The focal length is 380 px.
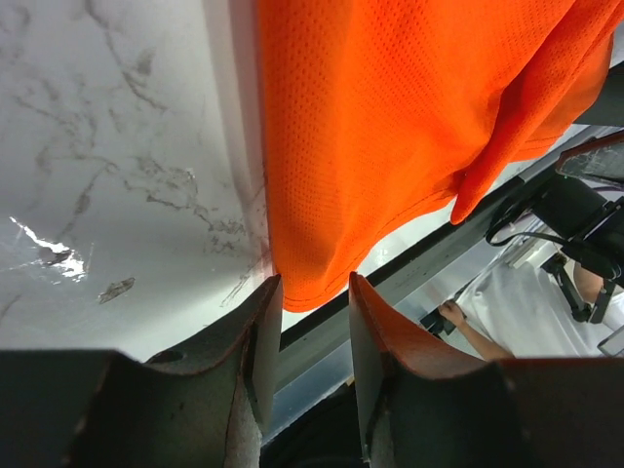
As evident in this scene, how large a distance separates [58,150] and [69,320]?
0.057 meters

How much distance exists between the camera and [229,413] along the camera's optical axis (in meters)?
0.063

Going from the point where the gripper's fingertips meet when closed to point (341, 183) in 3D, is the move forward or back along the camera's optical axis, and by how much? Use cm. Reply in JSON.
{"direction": "back", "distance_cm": 2.9}

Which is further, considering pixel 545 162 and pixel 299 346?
pixel 545 162

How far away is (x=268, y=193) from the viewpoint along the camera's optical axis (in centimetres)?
11.7

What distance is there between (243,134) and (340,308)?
0.224 metres

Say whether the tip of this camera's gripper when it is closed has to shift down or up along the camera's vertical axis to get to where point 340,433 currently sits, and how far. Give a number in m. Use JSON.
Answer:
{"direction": "down", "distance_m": 0.465}

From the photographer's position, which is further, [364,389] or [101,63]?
[364,389]

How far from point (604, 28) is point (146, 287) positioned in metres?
0.172

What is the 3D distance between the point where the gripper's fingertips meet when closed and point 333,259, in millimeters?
13

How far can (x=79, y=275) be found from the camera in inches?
3.64

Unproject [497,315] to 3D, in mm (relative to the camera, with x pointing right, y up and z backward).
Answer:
(691, -307, -1455)

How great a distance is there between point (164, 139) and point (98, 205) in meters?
0.020

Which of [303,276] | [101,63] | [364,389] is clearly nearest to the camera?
[101,63]

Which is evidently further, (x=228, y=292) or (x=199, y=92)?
(x=228, y=292)

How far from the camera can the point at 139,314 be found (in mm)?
123

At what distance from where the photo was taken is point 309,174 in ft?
0.345

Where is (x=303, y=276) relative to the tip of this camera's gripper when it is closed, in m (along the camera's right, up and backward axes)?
(-0.004, 0.003, 0.000)

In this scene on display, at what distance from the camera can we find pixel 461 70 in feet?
0.368

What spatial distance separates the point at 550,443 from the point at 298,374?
36.2 centimetres

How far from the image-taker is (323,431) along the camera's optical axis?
3.062 ft

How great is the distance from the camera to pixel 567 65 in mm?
133

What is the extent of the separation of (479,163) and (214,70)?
0.139 m

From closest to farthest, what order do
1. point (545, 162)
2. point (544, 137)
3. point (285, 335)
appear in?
point (544, 137), point (285, 335), point (545, 162)

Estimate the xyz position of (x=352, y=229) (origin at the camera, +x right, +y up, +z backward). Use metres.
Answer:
(0.014, 0.002, -0.154)

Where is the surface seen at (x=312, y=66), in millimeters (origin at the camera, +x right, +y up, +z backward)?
(-1, 35, -78)

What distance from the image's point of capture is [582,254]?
414 millimetres
